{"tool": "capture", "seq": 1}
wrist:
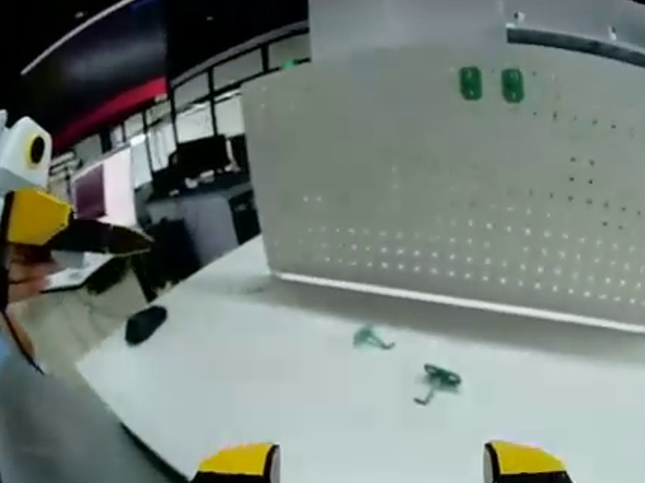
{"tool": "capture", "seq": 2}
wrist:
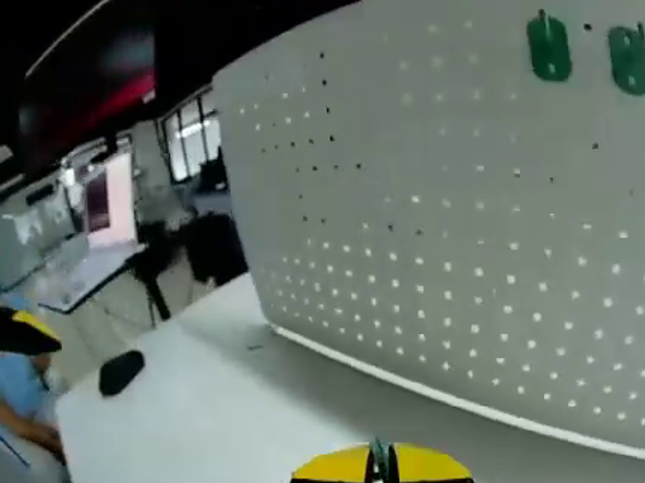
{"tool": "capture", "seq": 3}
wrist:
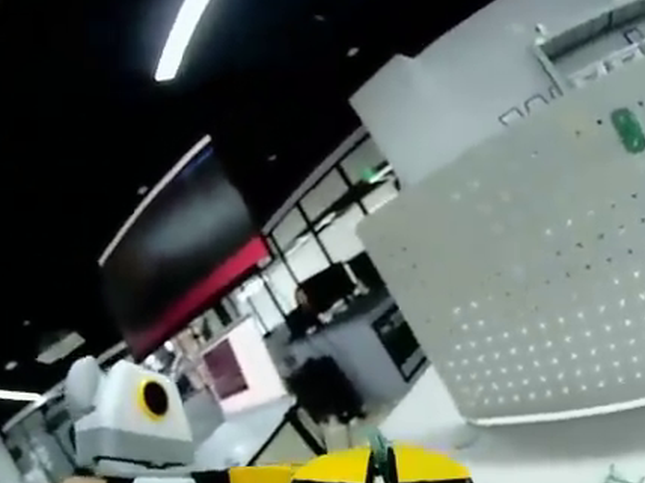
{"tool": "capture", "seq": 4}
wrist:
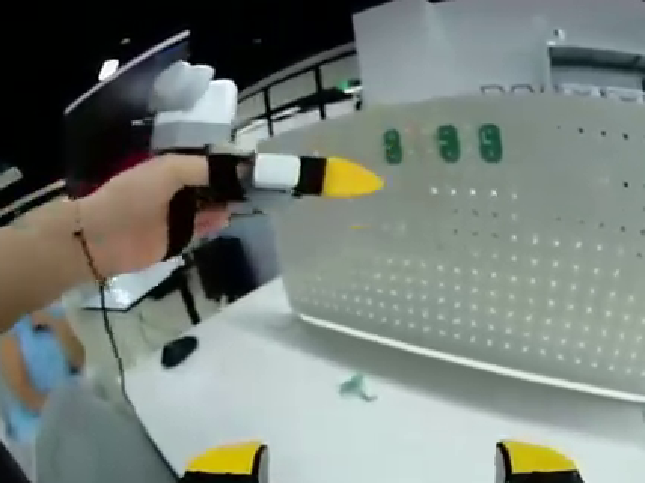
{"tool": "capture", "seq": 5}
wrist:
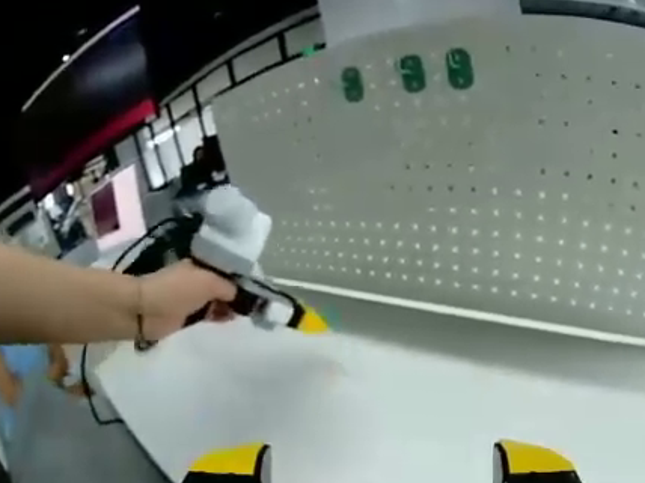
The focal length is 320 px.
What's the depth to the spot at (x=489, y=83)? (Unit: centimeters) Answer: 26.1 cm, roughly.
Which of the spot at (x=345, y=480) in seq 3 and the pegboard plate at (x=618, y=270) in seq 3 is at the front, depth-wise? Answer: The spot at (x=345, y=480) in seq 3 is closer.
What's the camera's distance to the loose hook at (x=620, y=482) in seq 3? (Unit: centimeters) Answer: About 13.6 cm from the camera.
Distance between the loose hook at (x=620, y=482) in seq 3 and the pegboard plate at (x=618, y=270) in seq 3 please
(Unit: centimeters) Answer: It's about 22.8 cm.
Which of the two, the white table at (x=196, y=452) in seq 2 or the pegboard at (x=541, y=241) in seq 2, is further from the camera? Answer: Probably the white table.
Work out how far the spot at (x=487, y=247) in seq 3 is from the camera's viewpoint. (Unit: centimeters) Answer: Depth: 32.7 cm.
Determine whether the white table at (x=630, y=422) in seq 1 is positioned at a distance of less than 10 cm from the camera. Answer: Nope.
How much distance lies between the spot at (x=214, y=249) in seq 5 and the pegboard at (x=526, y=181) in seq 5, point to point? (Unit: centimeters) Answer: Roughly 31.5 cm.
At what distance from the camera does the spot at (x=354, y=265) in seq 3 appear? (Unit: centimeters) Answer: That's 414.7 cm.
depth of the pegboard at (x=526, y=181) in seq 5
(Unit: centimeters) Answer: Its depth is about 27.8 cm.
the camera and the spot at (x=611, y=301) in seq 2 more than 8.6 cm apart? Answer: Yep.
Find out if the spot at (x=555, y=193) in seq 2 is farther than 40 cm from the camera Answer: Nope.
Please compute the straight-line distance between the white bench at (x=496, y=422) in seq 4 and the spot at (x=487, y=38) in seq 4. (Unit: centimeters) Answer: It comes to 293.3 cm.
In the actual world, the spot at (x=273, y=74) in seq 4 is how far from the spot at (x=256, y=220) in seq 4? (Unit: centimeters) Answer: About 271.6 cm, straight-line.
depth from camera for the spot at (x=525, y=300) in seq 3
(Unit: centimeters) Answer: It's about 30.6 cm away.
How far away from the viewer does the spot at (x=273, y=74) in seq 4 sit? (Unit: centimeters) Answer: The depth is 419.5 cm.
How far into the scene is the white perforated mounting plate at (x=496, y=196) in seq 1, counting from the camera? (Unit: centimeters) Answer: Roughly 36.0 cm from the viewpoint.
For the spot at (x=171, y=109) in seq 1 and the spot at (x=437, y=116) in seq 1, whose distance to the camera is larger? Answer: The spot at (x=171, y=109) in seq 1 is the more distant one.
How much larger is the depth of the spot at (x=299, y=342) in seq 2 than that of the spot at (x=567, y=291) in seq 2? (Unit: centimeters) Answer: The spot at (x=299, y=342) in seq 2 sits 26.1 cm further back.
